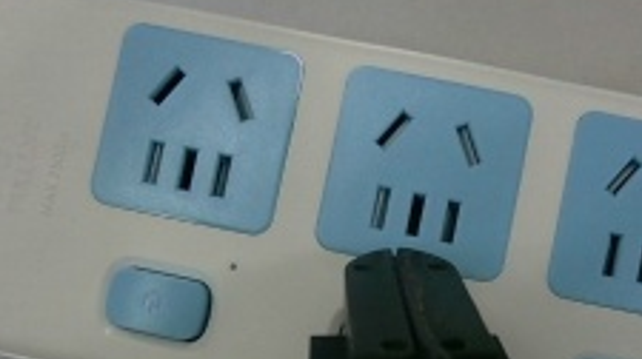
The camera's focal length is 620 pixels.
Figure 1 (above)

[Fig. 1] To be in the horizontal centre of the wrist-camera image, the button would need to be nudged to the right.
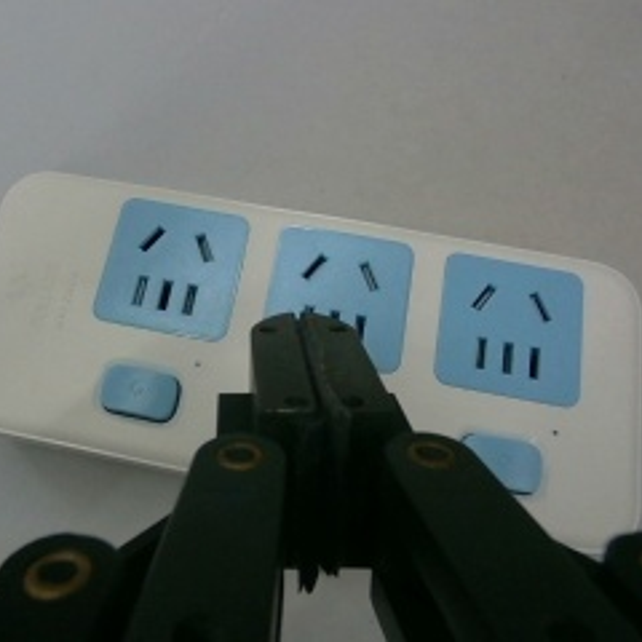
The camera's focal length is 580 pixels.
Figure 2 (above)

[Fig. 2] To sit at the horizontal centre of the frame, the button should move right.
